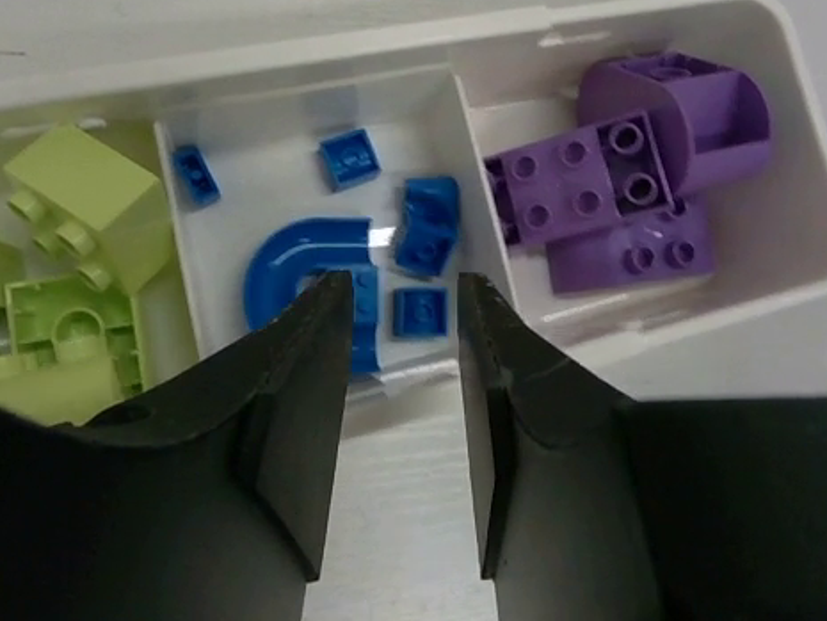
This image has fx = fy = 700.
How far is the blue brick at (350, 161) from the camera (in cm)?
22.9
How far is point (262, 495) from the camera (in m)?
0.08
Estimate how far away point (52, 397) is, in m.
0.14
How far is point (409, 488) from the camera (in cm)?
22.1
